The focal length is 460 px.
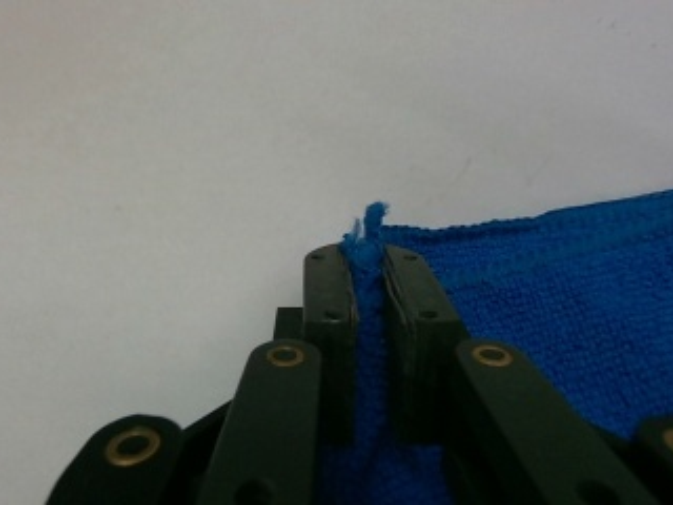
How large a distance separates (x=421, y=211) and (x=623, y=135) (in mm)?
72

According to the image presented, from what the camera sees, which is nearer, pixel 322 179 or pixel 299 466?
pixel 299 466

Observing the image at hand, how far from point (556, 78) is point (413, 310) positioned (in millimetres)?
118

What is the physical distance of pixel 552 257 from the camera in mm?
114

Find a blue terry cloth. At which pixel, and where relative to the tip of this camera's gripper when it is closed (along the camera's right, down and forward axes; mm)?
(631, 306), offset (62, 6, -7)

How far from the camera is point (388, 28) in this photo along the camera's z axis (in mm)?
162

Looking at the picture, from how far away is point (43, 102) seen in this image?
147 mm

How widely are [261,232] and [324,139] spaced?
37 millimetres

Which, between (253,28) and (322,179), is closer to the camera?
(322,179)

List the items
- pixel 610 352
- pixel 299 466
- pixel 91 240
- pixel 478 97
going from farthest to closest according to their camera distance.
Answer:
pixel 478 97 > pixel 91 240 > pixel 610 352 > pixel 299 466

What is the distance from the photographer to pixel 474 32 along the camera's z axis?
0.529ft

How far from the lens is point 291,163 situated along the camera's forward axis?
0.139 metres

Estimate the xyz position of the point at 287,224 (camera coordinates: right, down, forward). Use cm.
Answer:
(-1.4, -0.8, 13.2)

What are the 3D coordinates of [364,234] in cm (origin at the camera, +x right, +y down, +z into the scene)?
(0.7, -0.5, 12.2)

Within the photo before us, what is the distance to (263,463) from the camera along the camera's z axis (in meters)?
0.049

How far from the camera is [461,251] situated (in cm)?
11.5

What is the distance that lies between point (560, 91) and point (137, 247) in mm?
142

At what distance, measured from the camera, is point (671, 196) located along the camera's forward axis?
122 millimetres
